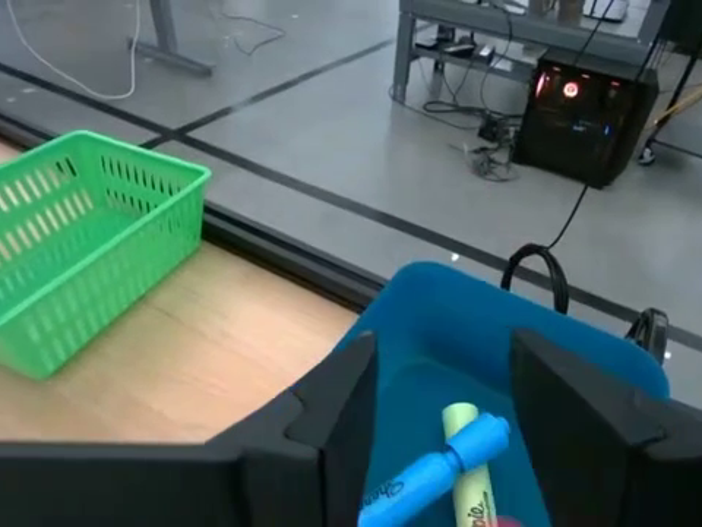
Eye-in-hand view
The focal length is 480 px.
closer one? the spot at (157, 35) / the spot at (549, 242)
a. the spot at (157, 35) b. the spot at (549, 242)
Answer: b.
Tell me if the spot at (392, 122) is beyond 390 cm from the camera.
a. Yes b. No
Answer: b.
What is the depth value of the spot at (236, 60)?
a. 295 cm b. 28 cm c. 135 cm d. 62 cm
Answer: a.
What's the depth to the spot at (462, 253)?
a. 350 cm b. 163 cm
Answer: b.
